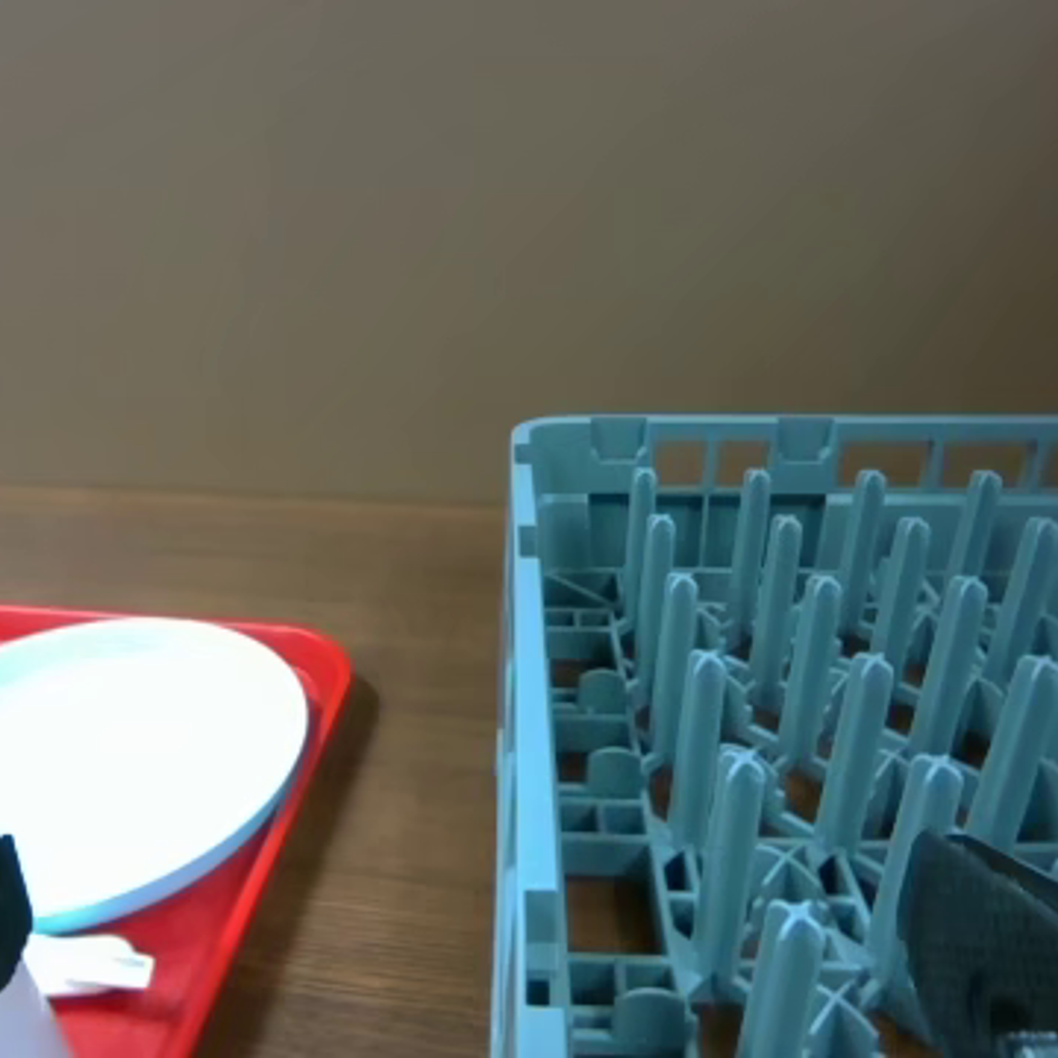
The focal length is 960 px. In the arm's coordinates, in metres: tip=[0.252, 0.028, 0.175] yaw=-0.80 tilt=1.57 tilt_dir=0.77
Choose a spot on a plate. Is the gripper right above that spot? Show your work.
Plate: at (77, 768)
Where the gripper would land: below the picture
Gap right in the picture ≈ -0.165 m
Gap up in the picture ≈ 0.245 m
Picture right, in the arm's axes = (cos(yaw), sin(yaw)) = (cos(-0.80), sin(-0.80)) = (0.697, -0.717)
Picture up, in the arm's axes = (-sin(yaw), cos(yaw)) = (0.717, 0.697)
Move = gap right * picture right + gap up * picture up = -0.165 * (0.697, -0.717) + 0.245 * (0.717, 0.697) = (0.061, 0.289) m
Target = tip + move = (0.252, 0.028) + (0.061, 0.289) = (0.313, 0.317) m
Distance to move = sqrt(0.061^2 + 0.289^2) = 0.295 m
Lined up (within 0.02 m)? 0.295 >= 0.02, so no
